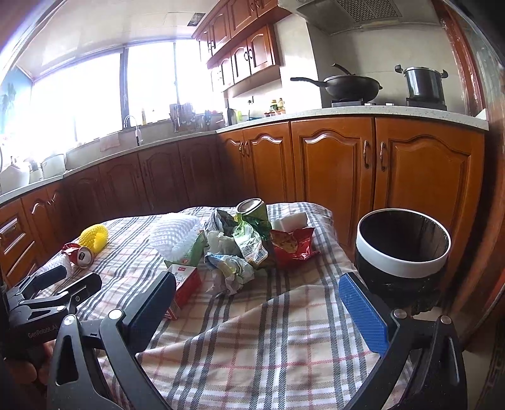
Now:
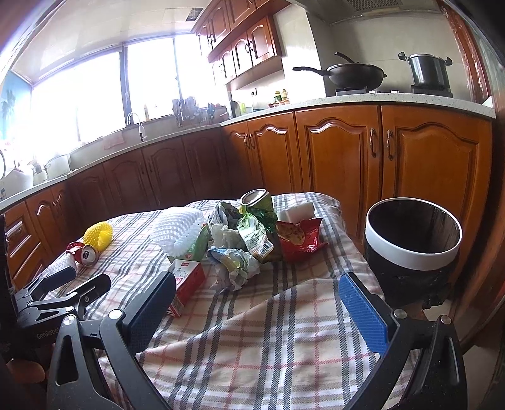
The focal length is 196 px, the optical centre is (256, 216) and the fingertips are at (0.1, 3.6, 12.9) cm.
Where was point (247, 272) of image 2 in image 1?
[242, 278]
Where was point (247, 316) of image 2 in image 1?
[243, 319]
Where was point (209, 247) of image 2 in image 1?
[206, 253]
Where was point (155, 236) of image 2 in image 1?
[153, 240]
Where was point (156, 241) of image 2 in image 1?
[154, 245]
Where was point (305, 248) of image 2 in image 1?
[298, 256]
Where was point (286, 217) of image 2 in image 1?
[280, 225]
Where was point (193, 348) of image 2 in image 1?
[191, 349]
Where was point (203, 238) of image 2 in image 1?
[199, 244]
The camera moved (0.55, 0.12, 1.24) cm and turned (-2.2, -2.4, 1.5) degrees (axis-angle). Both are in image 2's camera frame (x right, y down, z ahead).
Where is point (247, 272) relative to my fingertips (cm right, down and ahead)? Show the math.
In image 1: (242, 278)
Lens distortion: small
With the camera's turn undone = (242, 278) rotated by (2.2, 2.4, -1.5) degrees = (252, 270)
Disparity in x = 252 − 247 = 5 px, too small to triangulate
Depth ≈ 22.8 cm
Right of the camera ≈ -1.1 cm
Down from the camera ≈ 6.8 cm
From the fingertips = (right, down, depth) − fingertips = (-1.1, 6.8, 22.8) − (0.1, 3.6, 12.9) = (-1.2, 3.2, 9.9) cm
Is that point where the fingertips would close? no
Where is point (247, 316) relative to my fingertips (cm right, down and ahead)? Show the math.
In image 1: (243, 319)
Lens distortion: too large to triangulate
Depth ≈ 18.9 cm
Right of the camera ≈ -0.9 cm
Down from the camera ≈ 10.7 cm
From the fingertips = (right, down, depth) − fingertips = (-0.9, 10.7, 18.9) − (0.1, 3.6, 12.9) = (-1.0, 7.1, 6.0) cm
Is that point where the fingertips would close? no
